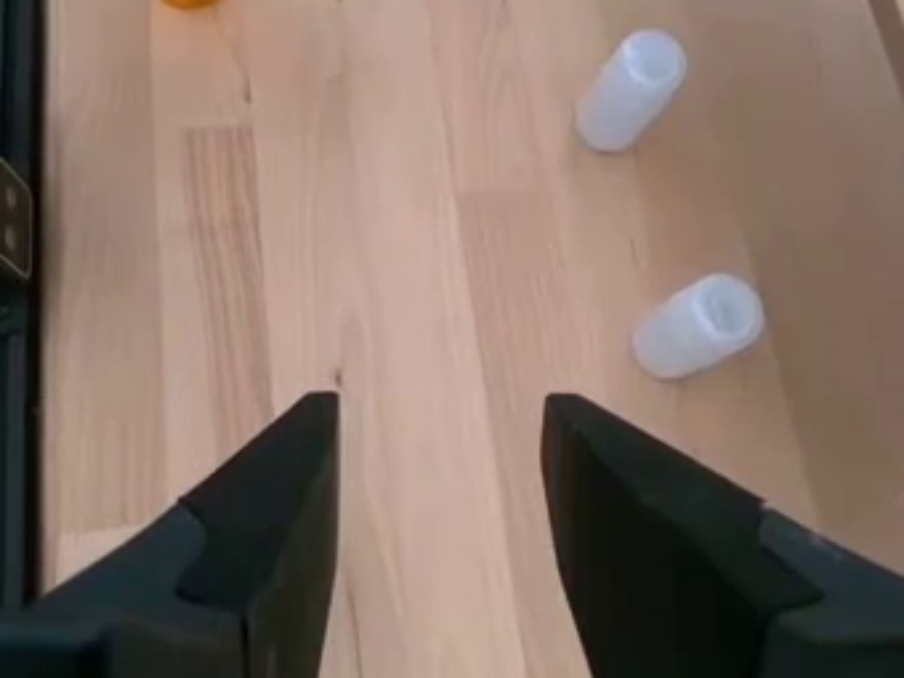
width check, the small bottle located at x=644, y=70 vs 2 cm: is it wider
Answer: Yes
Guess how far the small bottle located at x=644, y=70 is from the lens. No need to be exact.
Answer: 0.38 m
